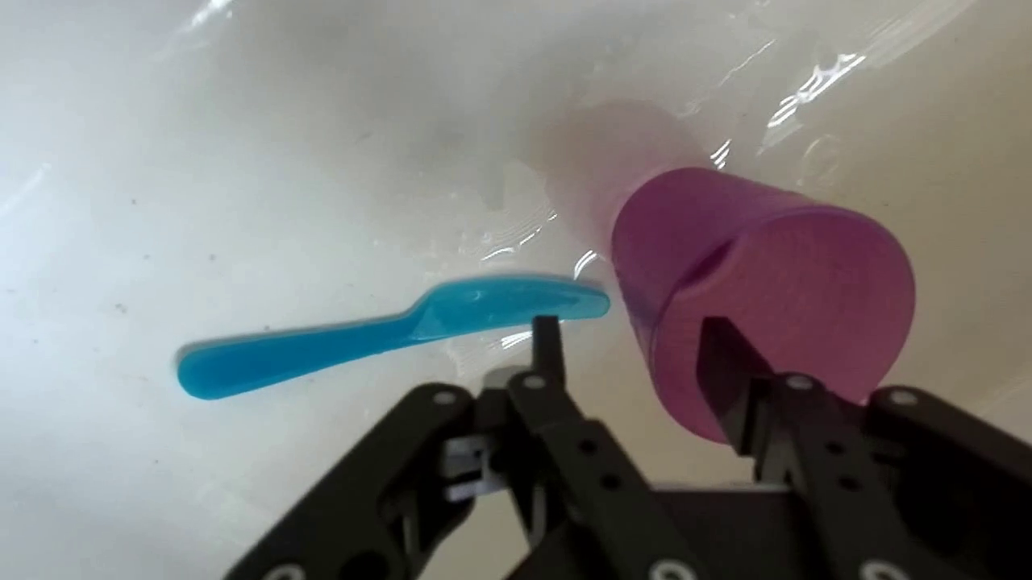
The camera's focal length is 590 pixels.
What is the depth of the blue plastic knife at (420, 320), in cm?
23.5
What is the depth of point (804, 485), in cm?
8.8
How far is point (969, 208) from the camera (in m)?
0.25
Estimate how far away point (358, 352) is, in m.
0.24
